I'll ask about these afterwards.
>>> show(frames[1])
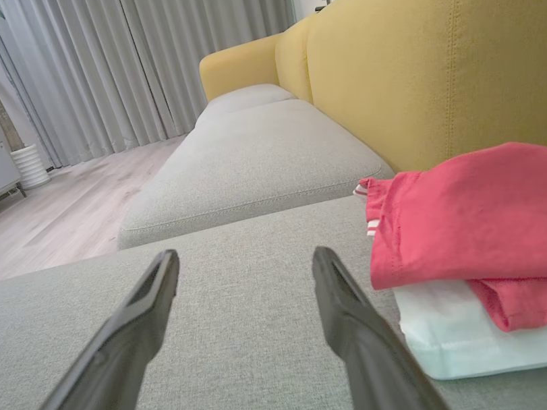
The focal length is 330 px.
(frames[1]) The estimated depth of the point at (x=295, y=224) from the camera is 388 mm.
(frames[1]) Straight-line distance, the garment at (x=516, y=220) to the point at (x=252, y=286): 187 mm.
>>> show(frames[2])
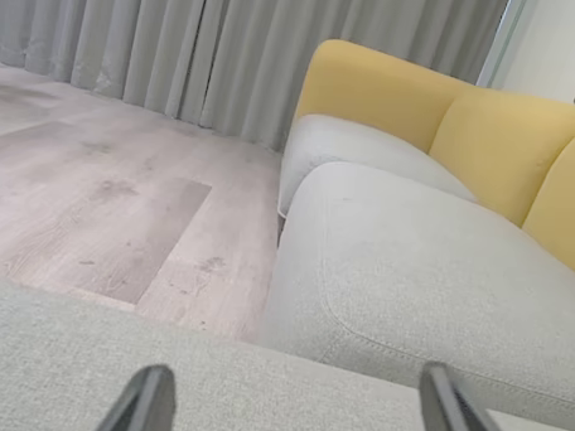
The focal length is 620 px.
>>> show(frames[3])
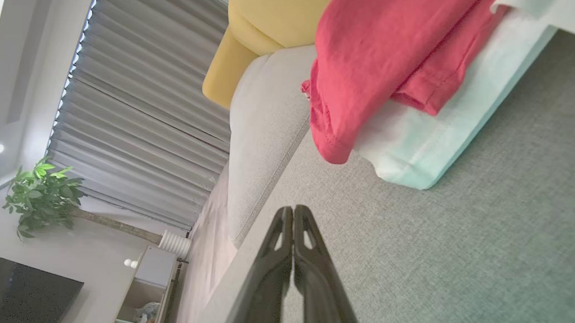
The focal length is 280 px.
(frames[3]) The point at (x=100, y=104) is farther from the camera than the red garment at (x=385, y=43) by 3191 mm.
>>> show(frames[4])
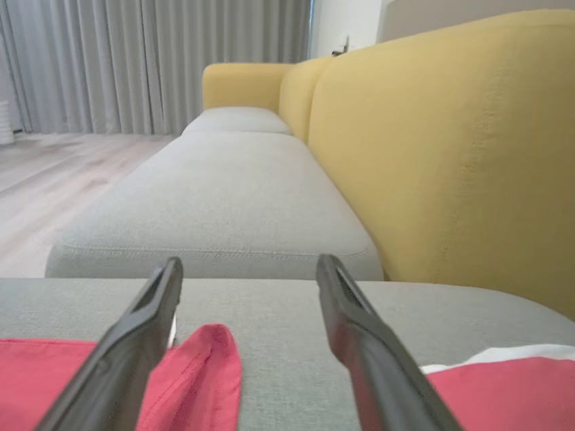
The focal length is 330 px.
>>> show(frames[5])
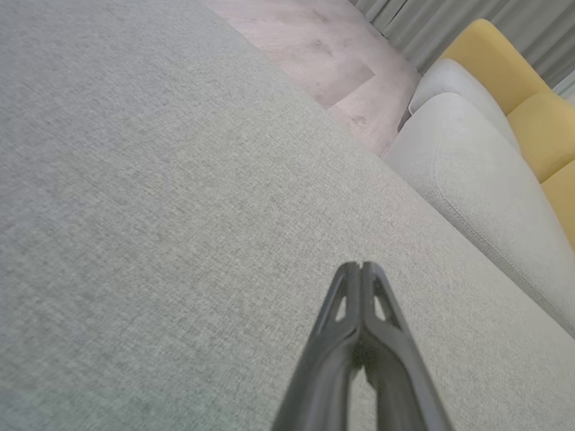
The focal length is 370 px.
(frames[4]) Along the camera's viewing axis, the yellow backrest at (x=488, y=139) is 454 mm out.
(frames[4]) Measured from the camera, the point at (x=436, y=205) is 515 mm away.
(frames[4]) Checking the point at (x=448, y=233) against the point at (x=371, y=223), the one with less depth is the point at (x=448, y=233).
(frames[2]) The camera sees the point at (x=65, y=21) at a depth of 3562 mm.
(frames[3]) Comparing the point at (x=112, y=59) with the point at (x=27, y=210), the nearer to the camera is the point at (x=27, y=210).
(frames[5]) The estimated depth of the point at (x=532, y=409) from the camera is 223 mm.
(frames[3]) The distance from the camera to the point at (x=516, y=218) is 117 mm.
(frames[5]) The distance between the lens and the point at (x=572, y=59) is 2791 mm.
